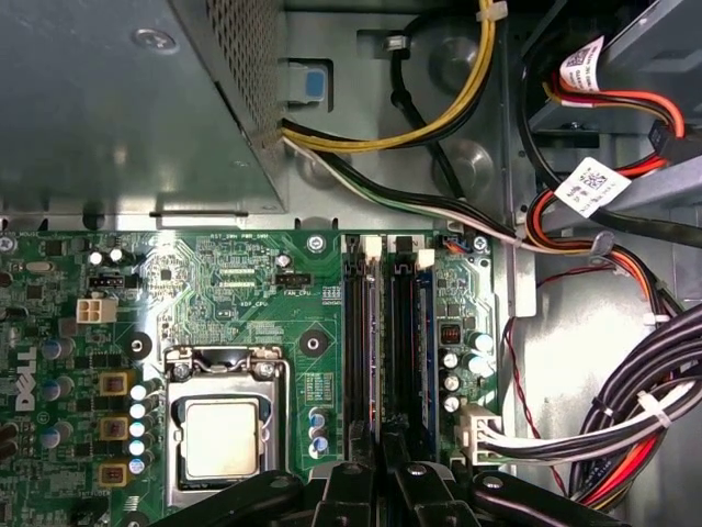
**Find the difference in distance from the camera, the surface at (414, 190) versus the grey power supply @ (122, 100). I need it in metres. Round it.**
Just about 0.12 meters.

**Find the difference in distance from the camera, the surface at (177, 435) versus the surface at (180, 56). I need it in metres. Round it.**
Just about 0.11 meters.

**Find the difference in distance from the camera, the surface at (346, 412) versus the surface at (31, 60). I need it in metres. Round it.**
Just about 0.11 meters.

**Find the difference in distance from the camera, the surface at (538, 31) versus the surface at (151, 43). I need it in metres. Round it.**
Just about 0.12 meters.

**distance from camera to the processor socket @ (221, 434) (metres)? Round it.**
The camera is 0.18 meters from the processor socket @ (221, 434).

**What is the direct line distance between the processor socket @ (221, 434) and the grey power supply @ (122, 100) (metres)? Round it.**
Looks like 0.14 meters.

